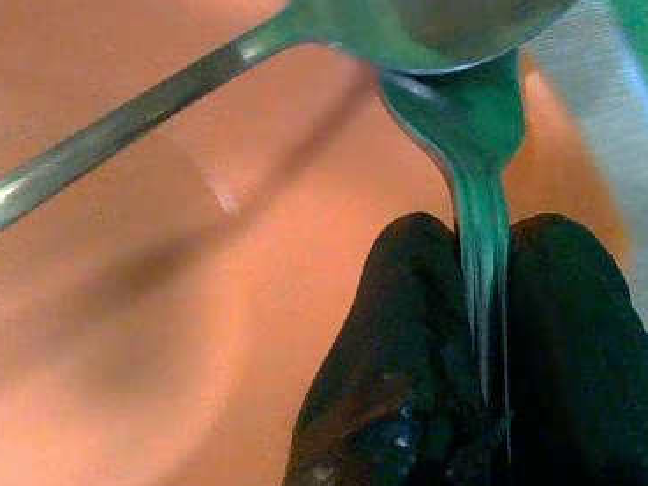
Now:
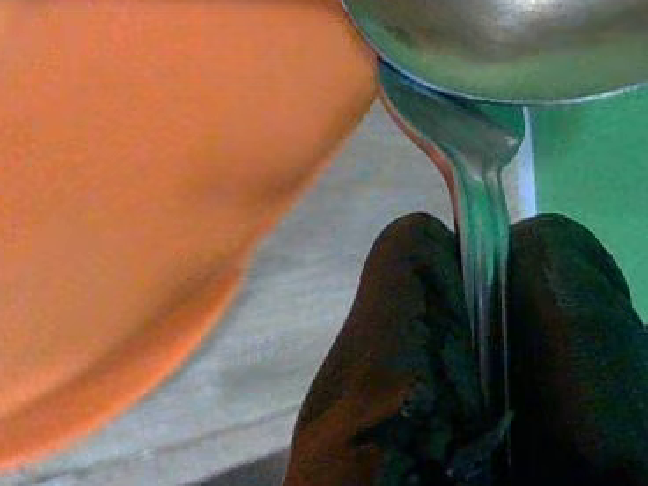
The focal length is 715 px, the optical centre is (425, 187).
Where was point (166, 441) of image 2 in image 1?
out of view
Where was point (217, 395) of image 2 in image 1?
out of view
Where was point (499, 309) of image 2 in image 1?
on the gripper
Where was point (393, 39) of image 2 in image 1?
moved
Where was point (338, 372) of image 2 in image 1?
on the gripper
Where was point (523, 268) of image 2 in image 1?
on the gripper
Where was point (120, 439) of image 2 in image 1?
out of view
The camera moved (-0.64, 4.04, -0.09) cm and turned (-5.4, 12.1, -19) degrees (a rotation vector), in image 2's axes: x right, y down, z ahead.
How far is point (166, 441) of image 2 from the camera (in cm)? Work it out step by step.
In image 1: out of view, so can't triangulate
Depth ≈ 14.9 cm
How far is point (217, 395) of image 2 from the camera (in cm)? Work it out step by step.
In image 1: out of view, so can't triangulate
Depth ≈ 15.7 cm
